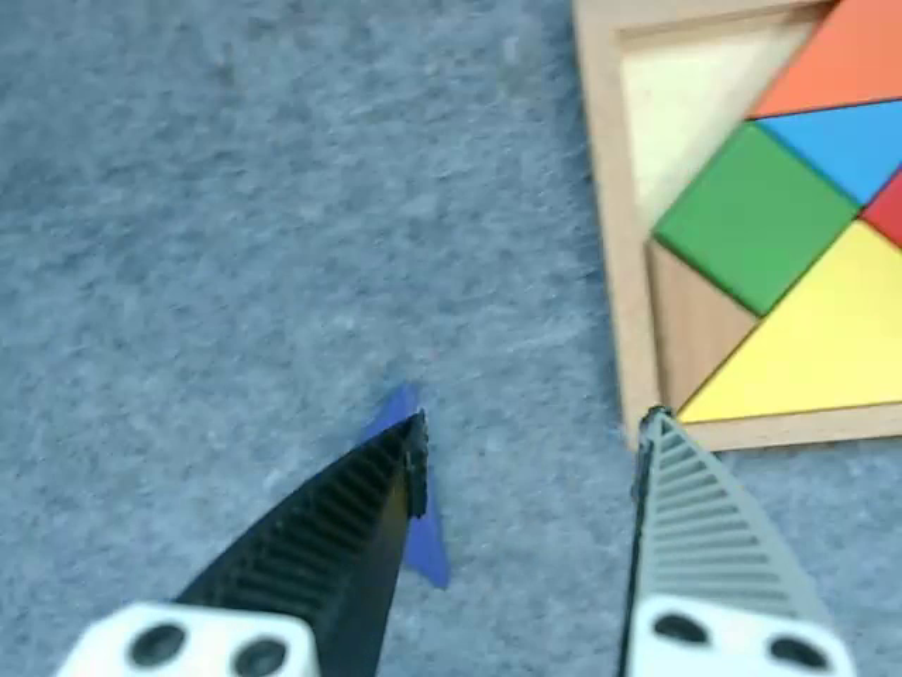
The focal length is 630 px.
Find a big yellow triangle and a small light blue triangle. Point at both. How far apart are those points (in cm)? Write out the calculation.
Big yellow triangle: at (804, 340), depth ≈ 16.3 cm
Small light blue triangle: at (846, 141), depth ≈ 15.2 cm
Gap in the image plane ≈ 4.8 cm
Depth gap = 16.3 - 15.2 = 1.1 cm
Total distance = sqrt(gap in the image plane^2 + depth gap^2) = sqrt(4.8^2 + 1.1^2) = 4.9 cm
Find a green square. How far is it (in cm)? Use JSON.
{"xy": [740, 212], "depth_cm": 15.8}
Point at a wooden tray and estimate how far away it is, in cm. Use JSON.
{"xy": [619, 212], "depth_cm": 16.2}
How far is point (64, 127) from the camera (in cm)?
17.7
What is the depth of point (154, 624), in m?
0.073
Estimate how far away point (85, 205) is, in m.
0.181
